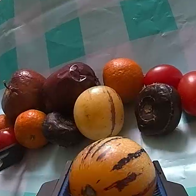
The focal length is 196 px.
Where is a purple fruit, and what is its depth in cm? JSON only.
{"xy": [70, 85], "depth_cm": 17.8}
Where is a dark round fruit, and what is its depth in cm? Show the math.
Location: (157, 109)
Opposite edges: (154, 83), (161, 135)
Apparent span = √((161 - 154)² + (135 - 83)²) = 52 px
Actual span ≈ 4.1 cm
Distance = focal length · actual span / apparent span = 196 · 4.1 / 52 = 15.5 cm
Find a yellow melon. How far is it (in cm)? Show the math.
Location: (99, 111)
Opposite edges: (74, 118), (123, 106)
Apparent span = √((123 - 74)² + (118 - 106)²) = 50 px
Actual span ≈ 4.2 cm
Distance = focal length · actual span / apparent span = 196 · 4.2 / 50 = 16.5 cm
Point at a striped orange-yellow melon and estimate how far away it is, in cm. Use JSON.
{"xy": [113, 177], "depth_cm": 8.5}
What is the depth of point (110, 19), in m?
0.22
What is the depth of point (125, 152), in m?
0.09
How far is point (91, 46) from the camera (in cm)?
22.5
